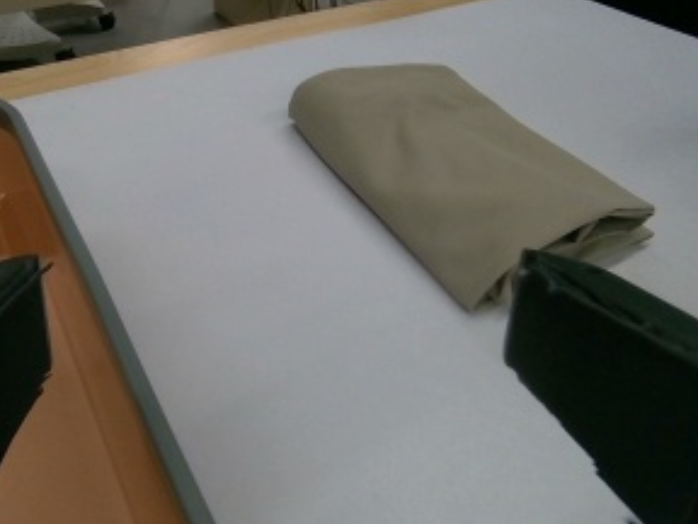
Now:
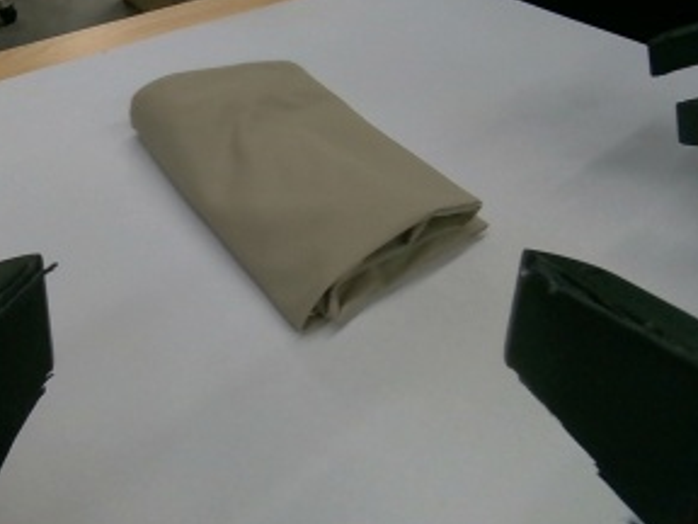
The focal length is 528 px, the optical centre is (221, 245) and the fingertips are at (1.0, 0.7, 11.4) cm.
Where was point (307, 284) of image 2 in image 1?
[480, 269]
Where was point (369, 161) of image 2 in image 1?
[535, 161]
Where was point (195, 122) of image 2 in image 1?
[360, 114]
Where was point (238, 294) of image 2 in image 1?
[404, 275]
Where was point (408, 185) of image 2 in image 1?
[579, 185]
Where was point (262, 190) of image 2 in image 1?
[432, 179]
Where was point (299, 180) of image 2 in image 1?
[468, 173]
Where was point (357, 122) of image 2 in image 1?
[516, 126]
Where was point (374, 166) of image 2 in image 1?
[540, 166]
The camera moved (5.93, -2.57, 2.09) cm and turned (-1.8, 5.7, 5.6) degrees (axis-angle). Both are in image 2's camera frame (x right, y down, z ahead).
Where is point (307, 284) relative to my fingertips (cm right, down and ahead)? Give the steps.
Match in image 1: (480, 269)
Lens distortion: small
With the camera's turn undone = (480, 269) rotated by (1.8, -5.7, -5.6) degrees = (418, 230)
Disparity in x = 418 - 307 = 111 px
Pixels from centre = 418 - 221 = 197 px
Depth = (focal length · move right - pixels from centre · move ahead) / disparity = (528 · 5.93 - 197 · 2.09) / 111 = (3131.04 - 411.73) / 111 = 2719.31 / 111 = 24.5 cm
Right of the camera = (x - centre x) · depth / focal length = (307 - 221) · 24.5 / 528 = 4.0 cm
Down from the camera = (y - centre y) · depth / focal length = (284 - 245) · 24.5 / 528 = 1.8 cm
From the fingertips = (right, down, depth) - fingertips = (4.0, 1.8, 24.5) - (1.0, 0.7, 11.4) = (3.0, 1.1, 13.1) cm
Between the fingers? no
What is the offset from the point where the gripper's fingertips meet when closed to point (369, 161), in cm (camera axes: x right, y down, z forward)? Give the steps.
Match in image 1: (535, 161)
Lens distortion: small
With the camera's turn undone = (535, 161) rotated by (1.8, -5.7, -5.6) degrees = (460, 122)
Disparity in x = 460 - 369 = 91 px
Pixels from centre = 460 - 221 = 239 px
Depth = (focal length · move right - pixels from centre · move ahead) / disparity = (528 · 5.93 - 239 · 2.09) / 91 = (3131.04 - 499.51) / 91 = 2631.53 / 91 = 28.9 cm
Right of the camera = (x - centre x) · depth / focal length = (369 - 221) · 28.9 / 528 = 8.1 cm
Down from the camera = (y - centre y) · depth / focal length = (161 - 245) · 28.9 / 528 = -4.6 cm
From the fingertips = (right, down, depth) - fingertips = (8.1, -4.6, 28.9) - (1.0, 0.7, 11.4) = (7.1, -5.3, 17.5) cm
Between the fingers? no
